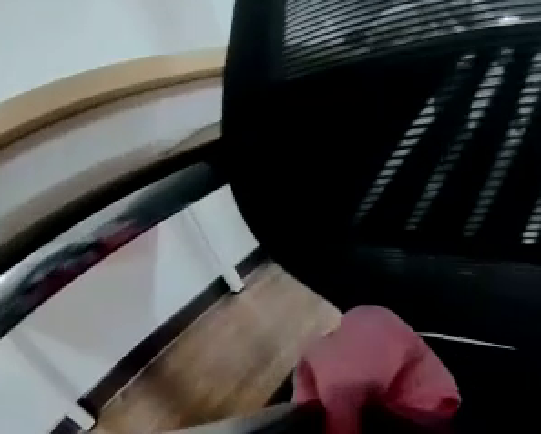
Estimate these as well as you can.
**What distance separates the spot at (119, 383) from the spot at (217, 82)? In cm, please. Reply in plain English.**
As the crow flies, the spot at (119, 383) to the spot at (217, 82) is 126.4 cm.

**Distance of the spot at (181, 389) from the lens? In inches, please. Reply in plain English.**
The estimated depth of the spot at (181, 389) from the camera is 36.1 in.

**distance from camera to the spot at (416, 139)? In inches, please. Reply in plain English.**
The range from the camera to the spot at (416, 139) is 4.8 in.

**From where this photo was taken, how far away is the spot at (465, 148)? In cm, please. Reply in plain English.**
Relative to the camera, the spot at (465, 148) sits at a depth of 10.8 cm.

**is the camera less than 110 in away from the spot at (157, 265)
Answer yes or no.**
Yes.

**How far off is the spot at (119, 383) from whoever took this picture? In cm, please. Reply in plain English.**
The depth of the spot at (119, 383) is 104.9 cm.

